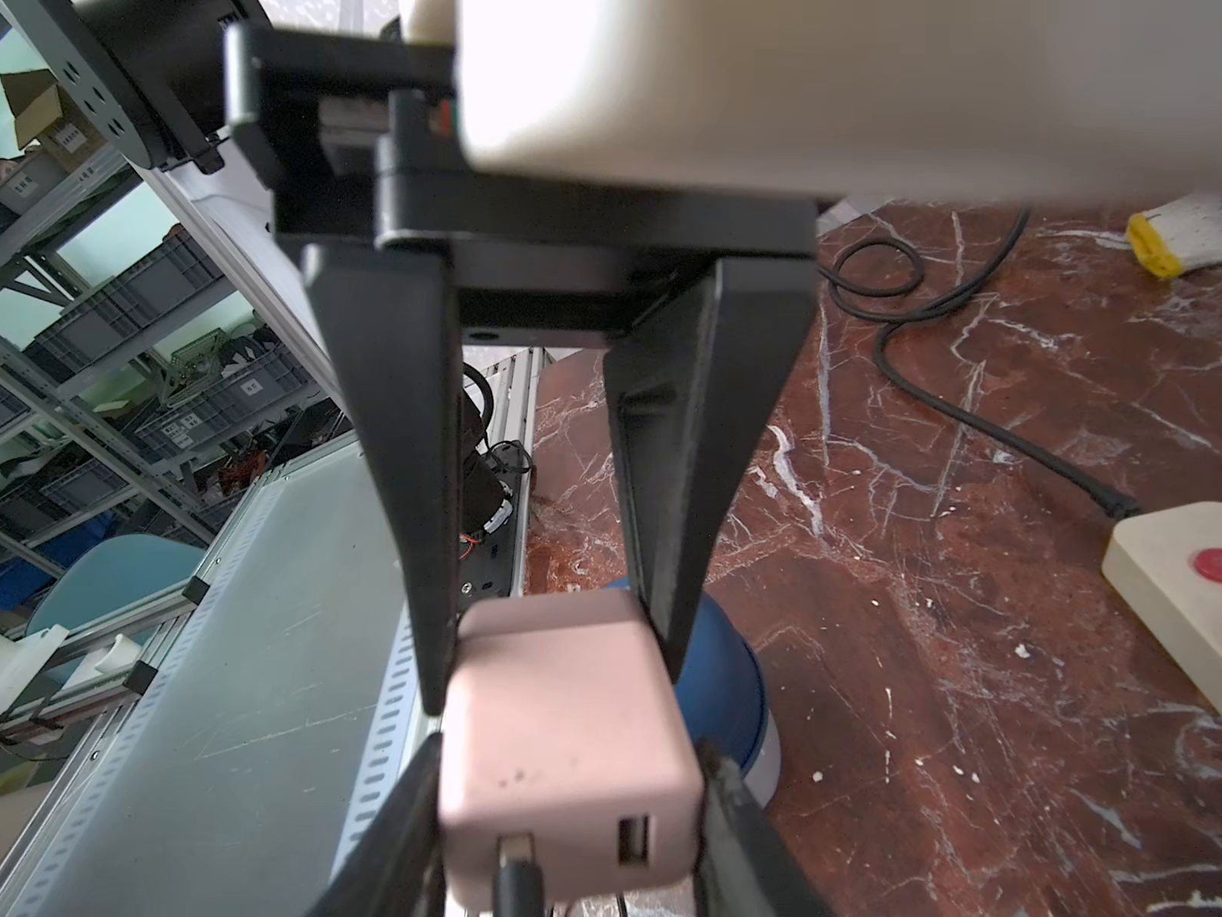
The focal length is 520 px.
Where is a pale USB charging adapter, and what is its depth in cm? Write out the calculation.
Pixel: (570, 766)
Edge pixels: (441, 760), (686, 732)
Size in the image = sqrt((686 - 441)^2 + (760 - 732)^2) = 247 px
Real size ≈ 3.8 cm
Depth = focal length * real size / size in the image = 520 * 3.8 / 247 = 8.0 cm
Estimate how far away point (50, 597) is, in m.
1.08
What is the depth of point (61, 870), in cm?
46.6
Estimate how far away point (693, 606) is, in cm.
10.2
